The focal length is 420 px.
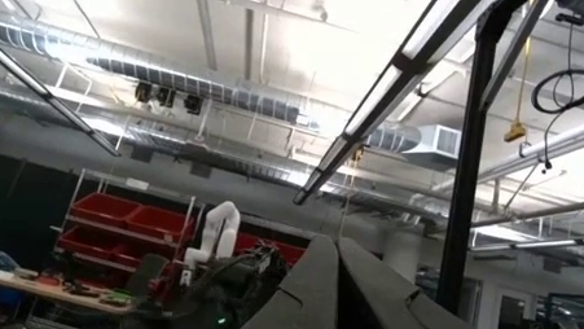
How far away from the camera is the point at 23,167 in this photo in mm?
4125

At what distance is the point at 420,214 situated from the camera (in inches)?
191.00

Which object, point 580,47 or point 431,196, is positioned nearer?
point 580,47

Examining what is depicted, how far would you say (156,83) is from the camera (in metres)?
4.046

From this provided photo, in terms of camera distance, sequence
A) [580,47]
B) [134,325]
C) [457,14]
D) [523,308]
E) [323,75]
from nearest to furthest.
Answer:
[134,325] → [457,14] → [580,47] → [323,75] → [523,308]

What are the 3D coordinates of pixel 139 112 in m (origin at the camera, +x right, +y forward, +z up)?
(-1.659, 4.607, 0.564)

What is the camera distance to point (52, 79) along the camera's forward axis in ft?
14.595

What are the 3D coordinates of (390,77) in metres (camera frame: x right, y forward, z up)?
(0.533, 2.285, 0.470)

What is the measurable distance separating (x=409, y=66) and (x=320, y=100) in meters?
1.953

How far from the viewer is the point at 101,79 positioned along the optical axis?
14.660 ft

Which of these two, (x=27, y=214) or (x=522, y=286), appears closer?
(x=27, y=214)

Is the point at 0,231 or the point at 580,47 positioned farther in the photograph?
the point at 0,231

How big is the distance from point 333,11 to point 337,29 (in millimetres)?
166

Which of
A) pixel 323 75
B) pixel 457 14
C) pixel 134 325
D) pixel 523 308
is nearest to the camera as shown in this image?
pixel 134 325

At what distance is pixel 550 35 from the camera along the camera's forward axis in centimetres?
264.0

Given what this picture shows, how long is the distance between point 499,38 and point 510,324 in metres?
4.526

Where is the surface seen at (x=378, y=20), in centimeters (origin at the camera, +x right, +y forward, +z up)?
(61.1, 299.0, 101.3)

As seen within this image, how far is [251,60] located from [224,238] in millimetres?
1810

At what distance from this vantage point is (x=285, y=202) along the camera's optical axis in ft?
16.431

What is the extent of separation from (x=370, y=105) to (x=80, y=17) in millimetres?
2825

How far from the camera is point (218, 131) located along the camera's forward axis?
4.755 meters

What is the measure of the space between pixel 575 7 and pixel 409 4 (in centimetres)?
98.3

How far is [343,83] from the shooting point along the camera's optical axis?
370.9 cm
